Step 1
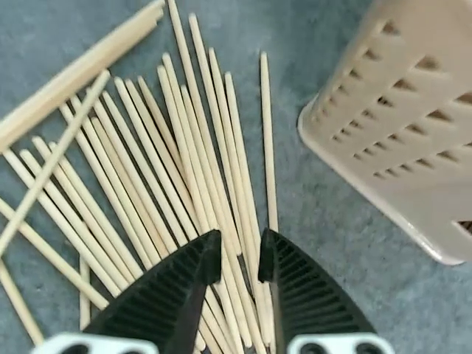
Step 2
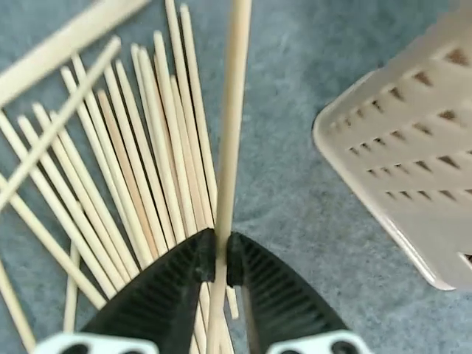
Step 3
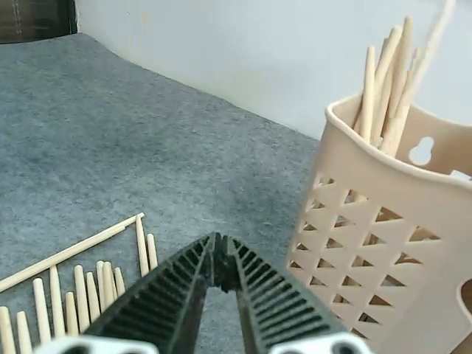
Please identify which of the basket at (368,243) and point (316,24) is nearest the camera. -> the basket at (368,243)
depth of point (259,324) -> approx. 84 millimetres
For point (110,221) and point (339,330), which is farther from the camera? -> point (110,221)
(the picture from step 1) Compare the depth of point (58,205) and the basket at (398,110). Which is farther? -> point (58,205)
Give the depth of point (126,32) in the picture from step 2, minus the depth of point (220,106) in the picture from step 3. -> -313 millimetres
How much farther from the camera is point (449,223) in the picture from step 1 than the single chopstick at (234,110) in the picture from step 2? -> 65 millimetres
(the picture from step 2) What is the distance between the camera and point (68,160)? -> approx. 198 millimetres
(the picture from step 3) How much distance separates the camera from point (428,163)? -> approx. 194 millimetres
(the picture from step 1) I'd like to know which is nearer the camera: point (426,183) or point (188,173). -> point (426,183)
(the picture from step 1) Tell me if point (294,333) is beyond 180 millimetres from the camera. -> no
